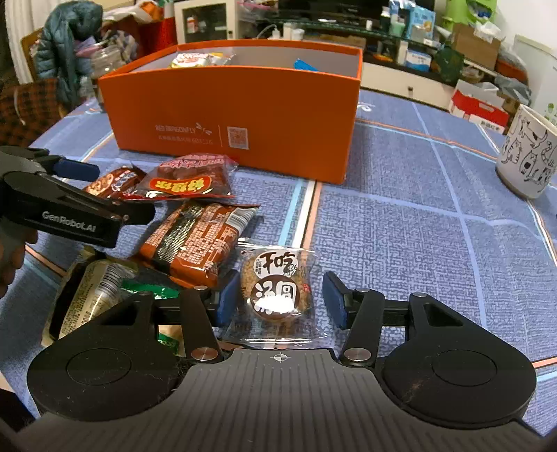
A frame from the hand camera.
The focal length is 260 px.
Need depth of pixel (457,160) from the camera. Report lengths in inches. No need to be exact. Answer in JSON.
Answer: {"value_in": 11}
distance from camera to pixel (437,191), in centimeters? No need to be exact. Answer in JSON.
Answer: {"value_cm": 24}
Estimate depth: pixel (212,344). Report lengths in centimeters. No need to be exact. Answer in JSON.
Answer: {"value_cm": 6}
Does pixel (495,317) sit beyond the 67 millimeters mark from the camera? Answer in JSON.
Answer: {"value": true}
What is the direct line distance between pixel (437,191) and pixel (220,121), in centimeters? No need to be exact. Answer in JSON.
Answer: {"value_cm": 23}
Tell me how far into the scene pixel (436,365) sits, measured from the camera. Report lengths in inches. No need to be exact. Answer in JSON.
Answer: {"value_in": 2}
